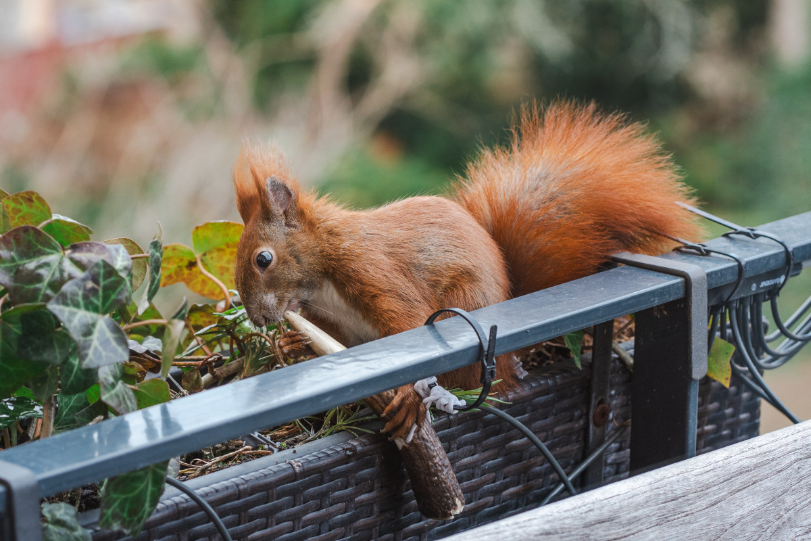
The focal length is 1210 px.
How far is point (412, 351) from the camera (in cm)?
46.8
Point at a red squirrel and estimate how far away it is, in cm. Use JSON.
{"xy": [457, 234], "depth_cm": 58.9}
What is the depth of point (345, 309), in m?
0.604
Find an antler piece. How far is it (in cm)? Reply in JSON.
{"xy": [413, 454], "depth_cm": 49.0}
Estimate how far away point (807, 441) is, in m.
0.504
